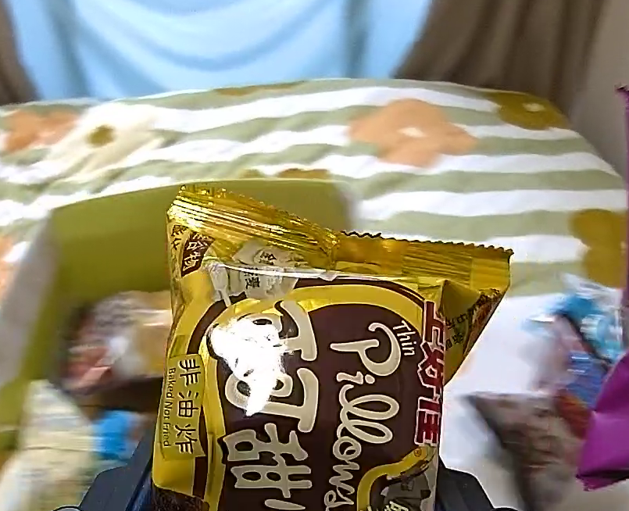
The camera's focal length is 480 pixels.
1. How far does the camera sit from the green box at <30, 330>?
0.298 m or so.
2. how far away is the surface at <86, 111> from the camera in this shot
About 1.066 m from the camera.
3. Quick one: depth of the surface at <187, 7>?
1.265 m, roughly.
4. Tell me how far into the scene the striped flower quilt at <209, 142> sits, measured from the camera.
The depth is 1.013 m.
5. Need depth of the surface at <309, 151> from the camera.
0.972 m from the camera.
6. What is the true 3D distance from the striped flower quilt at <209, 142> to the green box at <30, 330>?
It comes to 0.775 m.
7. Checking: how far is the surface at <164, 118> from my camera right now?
The depth is 1.044 m.
